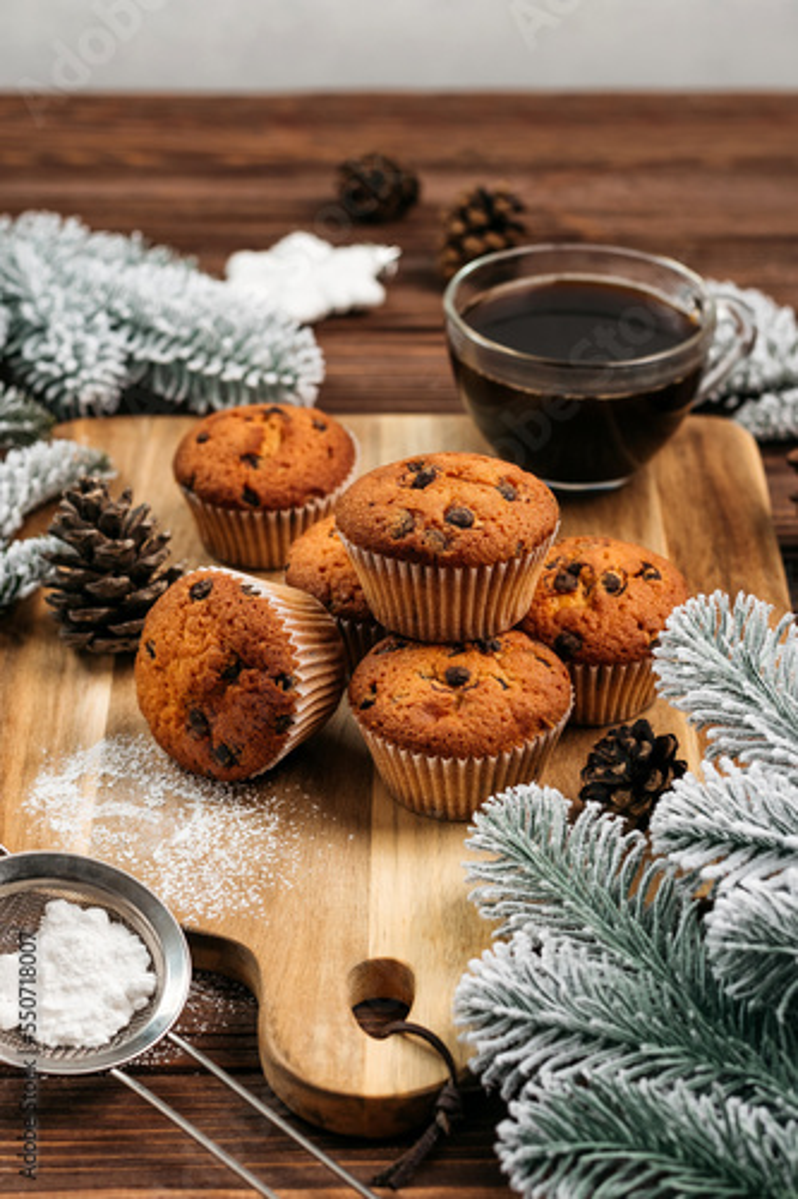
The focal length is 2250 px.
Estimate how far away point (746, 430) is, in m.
0.909
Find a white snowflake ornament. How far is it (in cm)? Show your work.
Pixel: (315, 274)
Edges: (226, 272), (391, 274)
Apparent span = sqrt((391 - 226)^2 + (274 - 272)^2) = 165 px
Physical span: about 7.2 cm
Depth = focal length * physical span / apparent span = 2250 * 7.2 / 165 = 98.2 cm
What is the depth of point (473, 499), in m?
0.723
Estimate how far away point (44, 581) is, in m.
0.795
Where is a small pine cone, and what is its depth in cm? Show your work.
Pixel: (106, 569)
Edges: (101, 480), (106, 653)
Apparent span = sqrt((106 - 101)^2 + (653 - 480)^2) = 173 px
Physical span: about 6.0 cm
Depth = focal length * physical span / apparent span = 2250 * 6.0 / 173 = 78.0 cm
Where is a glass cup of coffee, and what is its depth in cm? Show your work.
Pixel: (585, 356)
Edges: (451, 358), (748, 351)
Apparent span = sqrt((748 - 451)^2 + (358 - 351)^2) = 297 px
Physical span: about 11.2 cm
Depth = focal length * physical span / apparent span = 2250 * 11.2 / 297 = 84.8 cm
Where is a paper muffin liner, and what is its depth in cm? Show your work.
Pixel: (446, 593)
Edges: (363, 588), (530, 595)
Apparent span = sqrt((530 - 363)^2 + (595 - 588)^2) = 167 px
Physical span: about 5.4 cm
Depth = focal length * physical span / apparent span = 2250 * 5.4 / 167 = 72.8 cm
